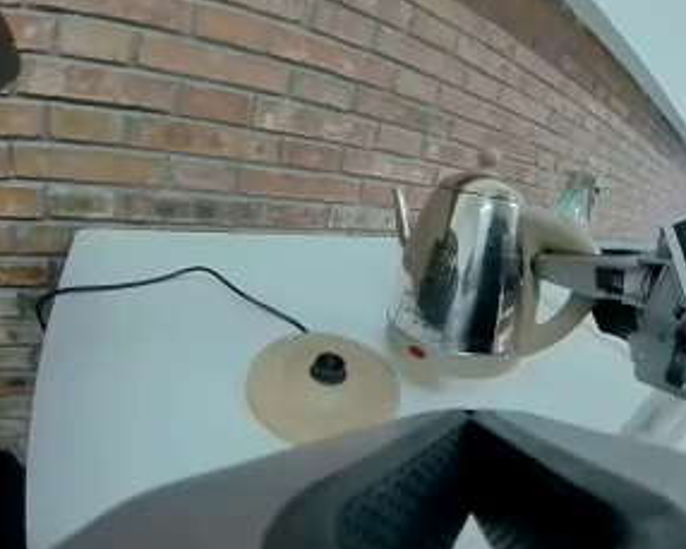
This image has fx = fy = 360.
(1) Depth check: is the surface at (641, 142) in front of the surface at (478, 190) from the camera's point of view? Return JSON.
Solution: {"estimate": false}
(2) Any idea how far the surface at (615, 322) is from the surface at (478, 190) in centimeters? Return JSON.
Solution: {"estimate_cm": 18.4}
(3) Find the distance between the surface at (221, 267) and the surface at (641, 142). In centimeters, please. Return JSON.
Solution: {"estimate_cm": 170.2}
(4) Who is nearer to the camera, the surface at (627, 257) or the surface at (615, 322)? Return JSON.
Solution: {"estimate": "surface at (627, 257)"}
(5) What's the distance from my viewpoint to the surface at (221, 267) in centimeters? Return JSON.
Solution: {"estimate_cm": 56.9}
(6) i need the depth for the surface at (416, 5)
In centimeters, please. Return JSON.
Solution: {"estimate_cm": 57.5}
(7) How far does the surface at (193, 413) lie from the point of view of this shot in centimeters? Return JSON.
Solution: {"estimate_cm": 34.1}
